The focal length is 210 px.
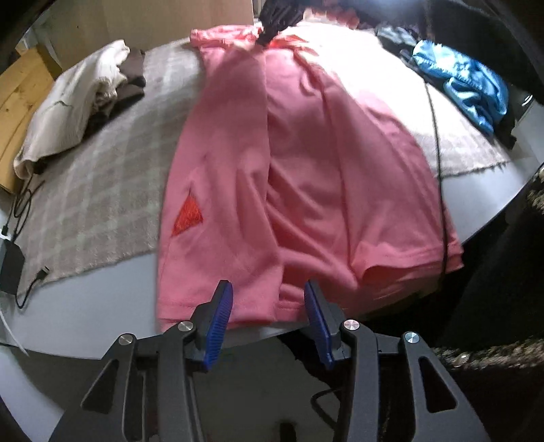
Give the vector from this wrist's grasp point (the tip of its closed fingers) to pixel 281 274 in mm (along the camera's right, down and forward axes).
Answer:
(9, -4, 4)

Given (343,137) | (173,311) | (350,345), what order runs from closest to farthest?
(350,345), (173,311), (343,137)

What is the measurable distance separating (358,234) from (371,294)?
4.8cm

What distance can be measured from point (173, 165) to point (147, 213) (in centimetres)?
4.8

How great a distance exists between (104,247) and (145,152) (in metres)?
0.107

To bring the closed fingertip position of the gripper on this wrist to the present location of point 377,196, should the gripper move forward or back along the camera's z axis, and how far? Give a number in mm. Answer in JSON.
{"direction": "forward", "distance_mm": 30}

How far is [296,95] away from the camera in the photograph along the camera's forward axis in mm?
204

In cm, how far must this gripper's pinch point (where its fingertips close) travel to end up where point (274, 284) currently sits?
0.4

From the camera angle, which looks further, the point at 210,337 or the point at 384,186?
the point at 384,186

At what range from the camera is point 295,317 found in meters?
0.132

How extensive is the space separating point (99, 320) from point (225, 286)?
136mm

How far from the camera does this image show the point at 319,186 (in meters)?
0.163

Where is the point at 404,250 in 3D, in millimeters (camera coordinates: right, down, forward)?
(110, 18, 144)

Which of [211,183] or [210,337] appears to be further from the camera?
[211,183]

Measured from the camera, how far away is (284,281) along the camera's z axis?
139 mm

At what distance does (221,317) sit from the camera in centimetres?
8.9

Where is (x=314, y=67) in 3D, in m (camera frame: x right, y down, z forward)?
(0.066, -0.233, 0.232)

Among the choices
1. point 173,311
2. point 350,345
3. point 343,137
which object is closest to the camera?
point 350,345

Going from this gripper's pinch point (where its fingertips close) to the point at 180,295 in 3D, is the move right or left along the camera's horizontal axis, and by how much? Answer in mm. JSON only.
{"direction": "left", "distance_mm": 59}

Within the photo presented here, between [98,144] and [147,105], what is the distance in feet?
0.289

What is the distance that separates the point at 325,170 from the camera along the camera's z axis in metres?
0.170

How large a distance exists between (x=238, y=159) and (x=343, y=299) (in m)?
0.133

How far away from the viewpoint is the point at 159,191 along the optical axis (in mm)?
165

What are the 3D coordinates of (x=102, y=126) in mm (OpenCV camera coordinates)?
(-253, -155, 215)

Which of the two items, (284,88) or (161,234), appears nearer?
(161,234)

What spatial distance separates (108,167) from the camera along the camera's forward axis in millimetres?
182

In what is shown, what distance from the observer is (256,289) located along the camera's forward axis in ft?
0.425
